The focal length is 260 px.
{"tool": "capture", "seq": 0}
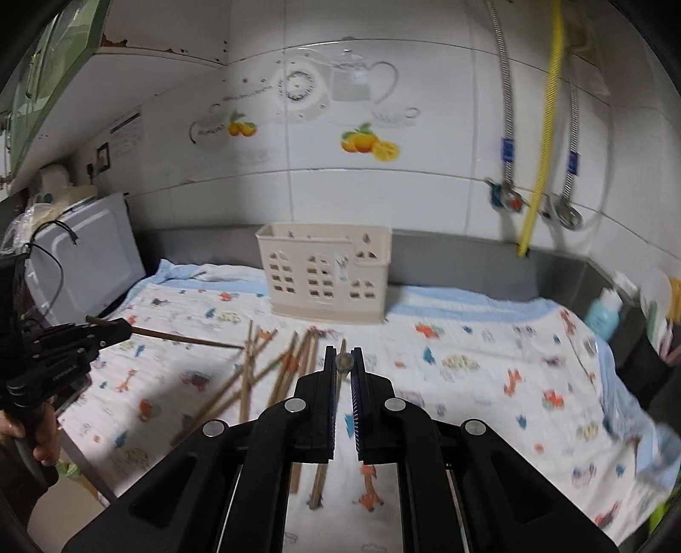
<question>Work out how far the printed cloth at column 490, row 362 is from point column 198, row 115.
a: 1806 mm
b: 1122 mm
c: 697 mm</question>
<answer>c</answer>
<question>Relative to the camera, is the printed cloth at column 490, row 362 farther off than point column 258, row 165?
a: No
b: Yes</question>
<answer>a</answer>
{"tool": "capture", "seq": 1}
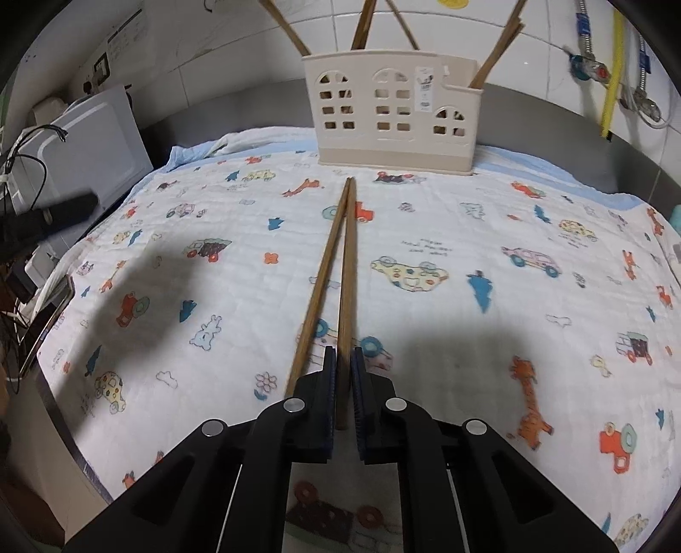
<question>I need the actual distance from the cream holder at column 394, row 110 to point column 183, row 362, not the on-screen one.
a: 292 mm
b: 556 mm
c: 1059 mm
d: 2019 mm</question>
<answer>a</answer>
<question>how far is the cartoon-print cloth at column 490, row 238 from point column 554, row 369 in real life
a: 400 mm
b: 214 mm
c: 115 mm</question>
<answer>c</answer>
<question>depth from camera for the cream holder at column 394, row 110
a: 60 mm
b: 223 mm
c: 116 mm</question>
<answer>b</answer>
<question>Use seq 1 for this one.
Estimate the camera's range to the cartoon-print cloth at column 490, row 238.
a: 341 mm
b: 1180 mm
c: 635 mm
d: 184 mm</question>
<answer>d</answer>
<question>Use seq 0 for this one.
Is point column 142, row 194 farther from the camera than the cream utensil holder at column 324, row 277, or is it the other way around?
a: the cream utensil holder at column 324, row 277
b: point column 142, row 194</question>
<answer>b</answer>
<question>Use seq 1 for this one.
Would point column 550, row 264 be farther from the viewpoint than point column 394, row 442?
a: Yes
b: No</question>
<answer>a</answer>
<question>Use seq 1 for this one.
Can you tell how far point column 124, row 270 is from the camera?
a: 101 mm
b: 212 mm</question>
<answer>b</answer>
